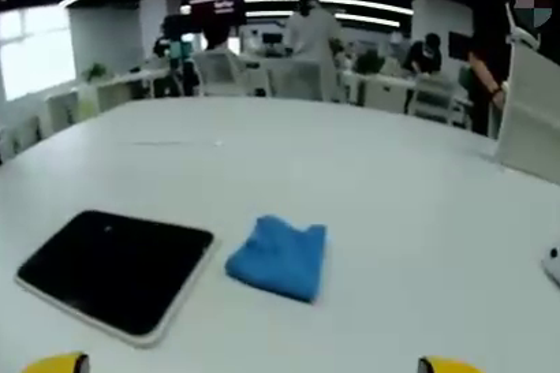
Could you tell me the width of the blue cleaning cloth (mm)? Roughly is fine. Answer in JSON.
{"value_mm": 86}
